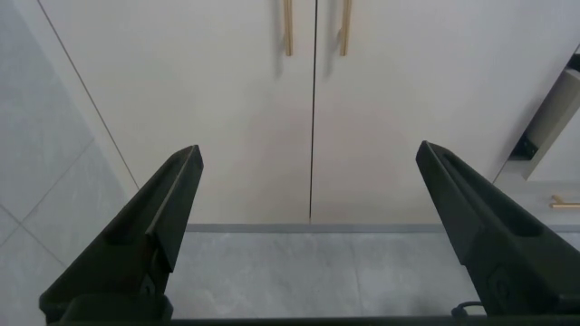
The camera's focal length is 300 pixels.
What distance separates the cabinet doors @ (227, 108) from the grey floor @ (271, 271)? Approximately 461 mm.
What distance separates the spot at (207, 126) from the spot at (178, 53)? Approximately 137 mm.
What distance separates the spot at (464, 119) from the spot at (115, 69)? Approximately 602 mm.
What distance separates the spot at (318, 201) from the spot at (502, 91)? Approximately 408 mm.
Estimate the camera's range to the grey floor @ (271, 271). Approximately 775 mm.
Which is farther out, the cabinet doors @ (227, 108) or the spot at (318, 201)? The spot at (318, 201).
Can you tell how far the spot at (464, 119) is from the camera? Approximately 530 mm.
